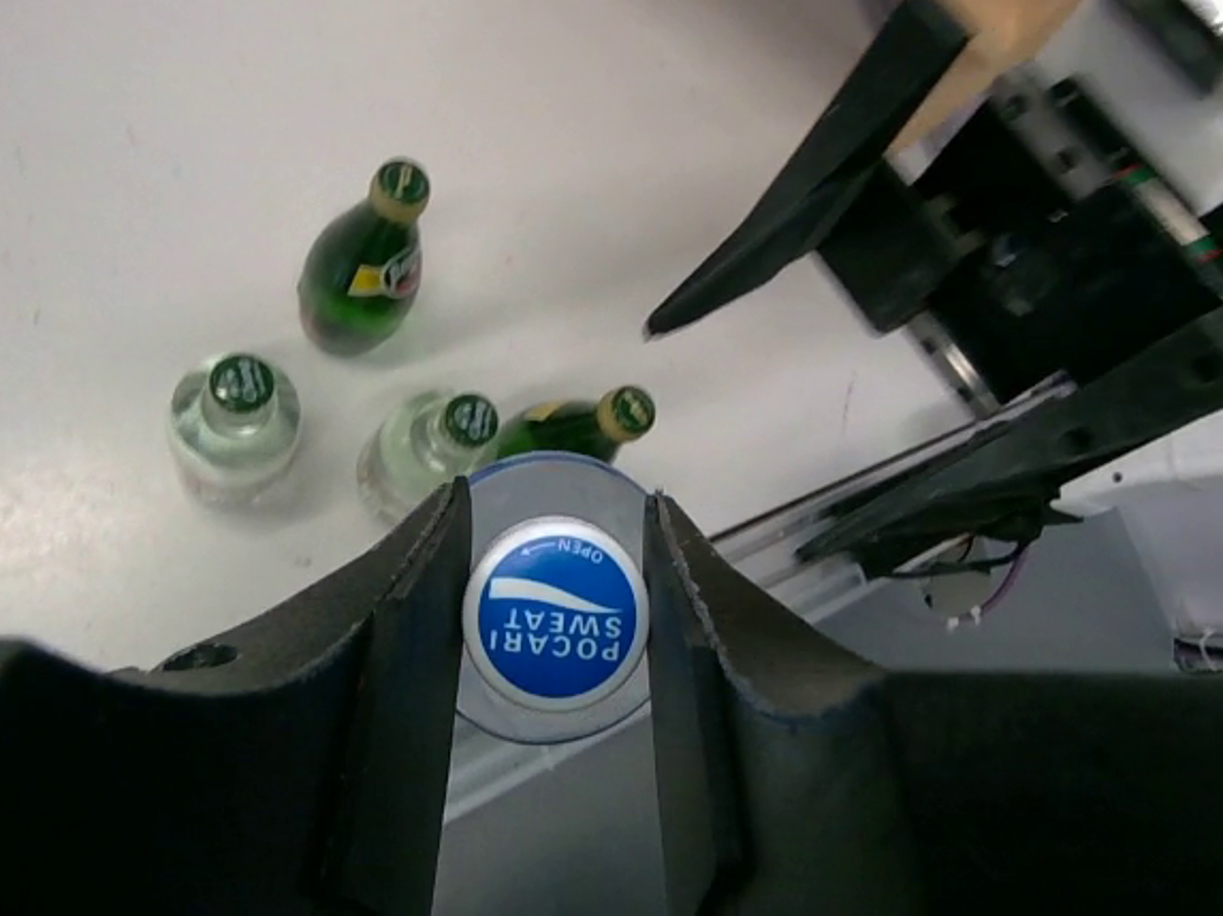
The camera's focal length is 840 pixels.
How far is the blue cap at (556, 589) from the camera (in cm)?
12.7
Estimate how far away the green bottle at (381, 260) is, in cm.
47.1
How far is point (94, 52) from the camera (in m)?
0.542
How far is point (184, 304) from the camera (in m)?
0.526
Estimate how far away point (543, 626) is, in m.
0.124
